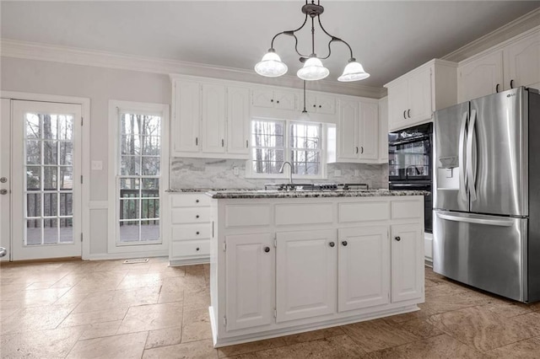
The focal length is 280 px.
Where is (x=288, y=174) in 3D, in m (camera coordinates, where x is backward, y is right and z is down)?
(-4.34, 0.28, -0.09)

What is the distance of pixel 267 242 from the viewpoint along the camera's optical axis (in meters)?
1.75

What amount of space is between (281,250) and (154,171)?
111 inches

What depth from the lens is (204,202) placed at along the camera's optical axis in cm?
350

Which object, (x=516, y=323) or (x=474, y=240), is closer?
(x=516, y=323)

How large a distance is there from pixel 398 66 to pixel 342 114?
1.00m

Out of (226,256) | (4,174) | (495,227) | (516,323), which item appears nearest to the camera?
(226,256)

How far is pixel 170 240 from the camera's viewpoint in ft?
11.2

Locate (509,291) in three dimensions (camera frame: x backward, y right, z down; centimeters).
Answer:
(-231, 198, 92)

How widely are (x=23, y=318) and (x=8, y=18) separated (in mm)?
2956

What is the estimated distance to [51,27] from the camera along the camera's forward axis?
3.05 metres

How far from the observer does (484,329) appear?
1899mm

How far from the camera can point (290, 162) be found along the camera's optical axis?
4383 mm

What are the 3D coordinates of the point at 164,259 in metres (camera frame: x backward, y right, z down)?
(-3.67, -1.39, 1.06)

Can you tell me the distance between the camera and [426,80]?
3.28 meters

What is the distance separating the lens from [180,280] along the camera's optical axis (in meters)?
2.89

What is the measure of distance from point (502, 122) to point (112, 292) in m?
3.70

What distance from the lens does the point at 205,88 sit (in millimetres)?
3699

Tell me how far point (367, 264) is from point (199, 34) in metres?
2.94

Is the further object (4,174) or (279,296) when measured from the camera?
(4,174)

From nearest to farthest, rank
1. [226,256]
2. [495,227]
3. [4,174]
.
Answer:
[226,256], [495,227], [4,174]

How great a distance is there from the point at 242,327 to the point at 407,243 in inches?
51.7
